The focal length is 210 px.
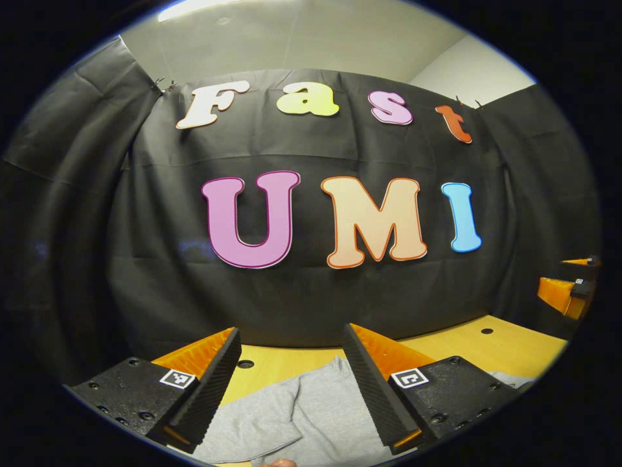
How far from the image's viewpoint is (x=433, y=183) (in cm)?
61.6

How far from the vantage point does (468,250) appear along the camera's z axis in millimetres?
565

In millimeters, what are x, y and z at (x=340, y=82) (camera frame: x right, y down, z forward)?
(150, -756, 677)

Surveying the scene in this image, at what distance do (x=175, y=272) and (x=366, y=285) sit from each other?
1.997ft

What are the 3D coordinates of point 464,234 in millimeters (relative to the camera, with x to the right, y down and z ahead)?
(529, 1, 572)

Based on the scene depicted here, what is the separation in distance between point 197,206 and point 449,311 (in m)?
0.919

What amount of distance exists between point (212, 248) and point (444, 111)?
3.929ft

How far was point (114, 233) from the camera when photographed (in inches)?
18.91

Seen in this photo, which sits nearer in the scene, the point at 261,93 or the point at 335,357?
the point at 335,357

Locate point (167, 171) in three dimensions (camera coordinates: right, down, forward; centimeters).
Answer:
(-49.2, -25.0, 56.5)

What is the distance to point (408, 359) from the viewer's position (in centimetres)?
8.4

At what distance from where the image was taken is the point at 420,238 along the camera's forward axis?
0.592m

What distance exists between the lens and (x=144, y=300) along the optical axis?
502mm

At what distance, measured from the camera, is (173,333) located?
1.718 feet

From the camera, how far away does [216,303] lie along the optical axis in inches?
22.58

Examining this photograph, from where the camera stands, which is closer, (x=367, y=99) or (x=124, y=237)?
(x=124, y=237)

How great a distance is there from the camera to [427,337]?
547 mm

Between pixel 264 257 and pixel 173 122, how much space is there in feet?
2.334

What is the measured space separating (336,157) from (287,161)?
15.5cm

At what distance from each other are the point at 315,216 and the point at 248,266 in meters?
0.256
